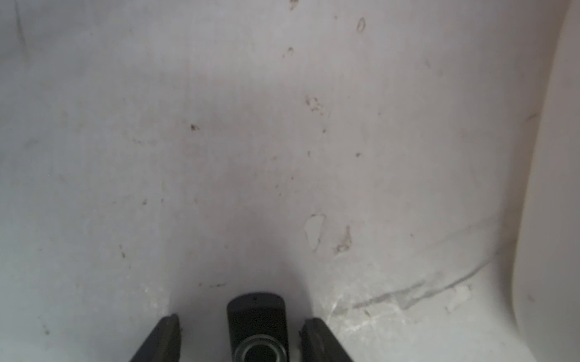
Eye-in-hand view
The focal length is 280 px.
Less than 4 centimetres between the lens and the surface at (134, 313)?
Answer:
No
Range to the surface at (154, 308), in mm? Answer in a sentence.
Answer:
Seen from the camera, the surface at (154, 308) lies at a depth of 91 millimetres.
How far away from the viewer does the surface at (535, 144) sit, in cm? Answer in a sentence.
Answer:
From the lens, the surface at (535, 144) is about 9.8 centimetres away.
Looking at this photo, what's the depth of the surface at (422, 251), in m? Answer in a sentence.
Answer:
In this image, the depth of the surface at (422, 251) is roughly 0.102 metres.
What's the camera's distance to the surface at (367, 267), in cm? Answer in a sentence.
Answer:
In this image, the depth of the surface at (367, 267) is roughly 10.0 centimetres.
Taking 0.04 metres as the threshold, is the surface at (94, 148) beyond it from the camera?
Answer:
Yes
